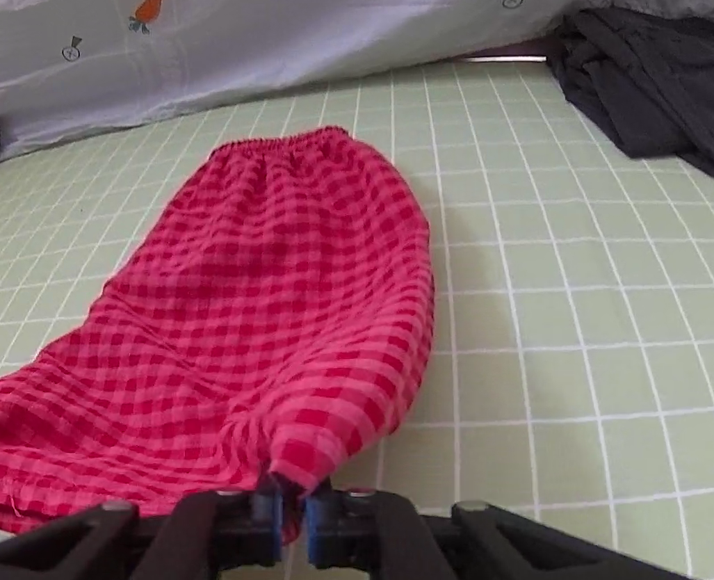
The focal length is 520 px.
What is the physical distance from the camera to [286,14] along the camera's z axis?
0.535 metres

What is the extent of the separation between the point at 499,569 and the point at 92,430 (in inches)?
9.20

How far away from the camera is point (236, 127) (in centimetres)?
55.1

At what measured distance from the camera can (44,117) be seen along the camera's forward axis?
2.165ft

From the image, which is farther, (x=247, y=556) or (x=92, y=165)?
(x=92, y=165)

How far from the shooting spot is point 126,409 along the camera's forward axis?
0.253m

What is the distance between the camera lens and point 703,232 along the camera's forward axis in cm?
32.4

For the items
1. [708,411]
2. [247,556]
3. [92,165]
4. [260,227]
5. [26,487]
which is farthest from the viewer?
[92,165]

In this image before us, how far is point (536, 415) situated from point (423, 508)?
76 mm

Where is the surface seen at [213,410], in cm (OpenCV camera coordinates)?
(-7.5, 6.3, 25.6)

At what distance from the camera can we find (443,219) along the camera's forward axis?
37.1 cm

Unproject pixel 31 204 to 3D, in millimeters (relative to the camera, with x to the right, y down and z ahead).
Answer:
(-391, -113, 531)

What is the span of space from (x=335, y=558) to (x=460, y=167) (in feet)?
1.233

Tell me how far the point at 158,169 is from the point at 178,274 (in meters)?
0.252

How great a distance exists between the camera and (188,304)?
0.309 m

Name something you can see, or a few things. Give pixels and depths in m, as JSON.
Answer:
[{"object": "green sheet", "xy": [598, 311], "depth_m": 0.289}]

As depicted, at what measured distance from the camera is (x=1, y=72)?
58.6cm

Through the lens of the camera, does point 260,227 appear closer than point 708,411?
No
